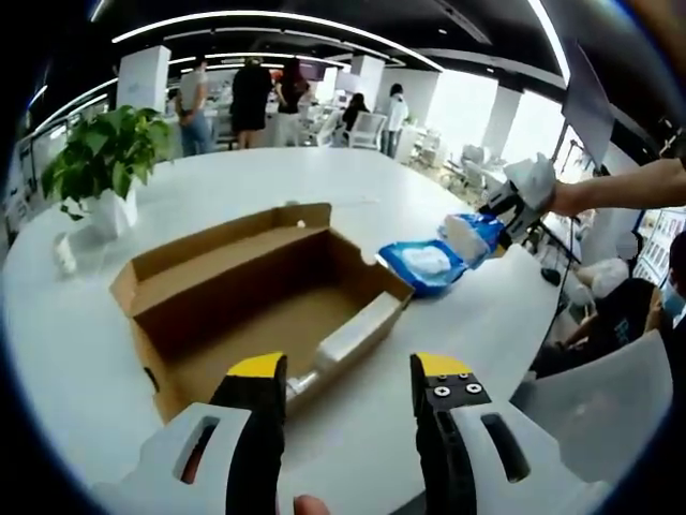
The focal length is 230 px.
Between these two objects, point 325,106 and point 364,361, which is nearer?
point 364,361

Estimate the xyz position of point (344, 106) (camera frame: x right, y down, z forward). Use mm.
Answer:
(-108, -2559, 3287)

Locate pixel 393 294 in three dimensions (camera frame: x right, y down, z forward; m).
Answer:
(0.054, 0.048, 0.279)

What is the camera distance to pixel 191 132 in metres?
1.836

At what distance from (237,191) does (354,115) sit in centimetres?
288.5

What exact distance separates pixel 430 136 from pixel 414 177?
13.776ft

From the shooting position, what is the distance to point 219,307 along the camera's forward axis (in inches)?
9.30

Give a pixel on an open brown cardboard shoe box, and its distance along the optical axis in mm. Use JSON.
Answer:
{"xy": [257, 284], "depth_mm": 270}

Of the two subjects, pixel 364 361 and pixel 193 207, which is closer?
pixel 364 361

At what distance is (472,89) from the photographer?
3.725 metres

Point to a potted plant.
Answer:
[102, 161]

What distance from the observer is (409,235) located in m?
0.529

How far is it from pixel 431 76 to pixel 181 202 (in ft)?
21.242

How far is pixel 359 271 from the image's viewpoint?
1.011ft

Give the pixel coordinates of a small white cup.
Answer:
[64, 252]

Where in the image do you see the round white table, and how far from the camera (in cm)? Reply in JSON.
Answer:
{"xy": [493, 322], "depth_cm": 35.4}

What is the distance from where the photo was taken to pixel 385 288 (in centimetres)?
28.7

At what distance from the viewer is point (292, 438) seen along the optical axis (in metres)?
0.175

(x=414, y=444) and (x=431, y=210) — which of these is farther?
(x=431, y=210)

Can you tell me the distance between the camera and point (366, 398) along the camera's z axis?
0.228 metres

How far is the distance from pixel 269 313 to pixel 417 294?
237mm
